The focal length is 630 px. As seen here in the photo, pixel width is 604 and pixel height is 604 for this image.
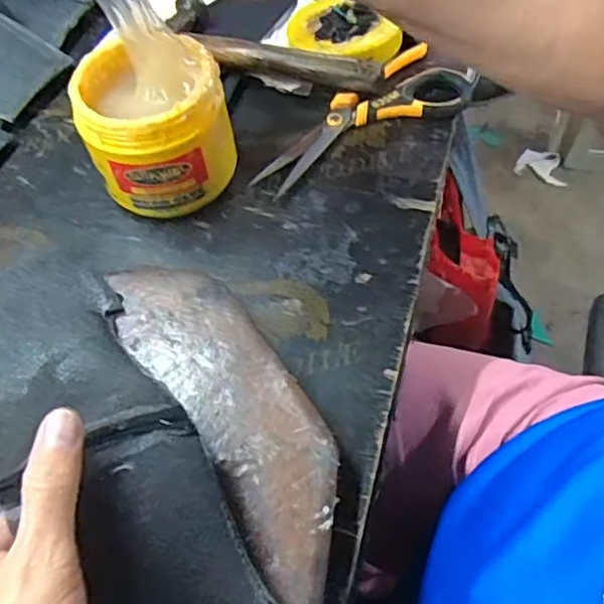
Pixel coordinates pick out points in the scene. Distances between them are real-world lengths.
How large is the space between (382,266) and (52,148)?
10.77 inches

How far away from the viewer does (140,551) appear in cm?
26.8

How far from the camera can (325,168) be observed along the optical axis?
454 millimetres

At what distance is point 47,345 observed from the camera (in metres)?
0.35

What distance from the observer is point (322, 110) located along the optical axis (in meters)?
0.49

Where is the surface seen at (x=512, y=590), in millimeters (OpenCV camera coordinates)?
(90, 123, 268)

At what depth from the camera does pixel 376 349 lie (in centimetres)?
37.4

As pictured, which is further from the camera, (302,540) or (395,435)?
(395,435)

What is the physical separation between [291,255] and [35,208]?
0.19m

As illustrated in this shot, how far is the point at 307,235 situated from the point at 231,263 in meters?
0.06

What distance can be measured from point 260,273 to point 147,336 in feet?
0.28

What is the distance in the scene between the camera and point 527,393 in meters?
0.43

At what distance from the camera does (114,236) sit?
43.5cm

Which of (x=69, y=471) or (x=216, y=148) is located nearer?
(x=69, y=471)

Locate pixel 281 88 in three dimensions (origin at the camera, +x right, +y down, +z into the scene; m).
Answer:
(-0.016, -0.170, 0.499)

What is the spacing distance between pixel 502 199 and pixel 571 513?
111.0 cm

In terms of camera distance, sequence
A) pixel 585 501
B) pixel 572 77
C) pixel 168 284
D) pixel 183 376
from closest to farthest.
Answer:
pixel 585 501 < pixel 572 77 < pixel 183 376 < pixel 168 284

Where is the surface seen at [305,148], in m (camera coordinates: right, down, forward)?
(0.003, -0.112, 0.458)

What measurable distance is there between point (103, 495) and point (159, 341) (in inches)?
4.53

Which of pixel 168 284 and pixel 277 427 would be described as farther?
pixel 168 284

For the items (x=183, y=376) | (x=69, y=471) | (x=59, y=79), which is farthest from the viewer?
(x=59, y=79)

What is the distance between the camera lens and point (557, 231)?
1.29 m

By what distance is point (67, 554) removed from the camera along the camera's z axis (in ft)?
0.76
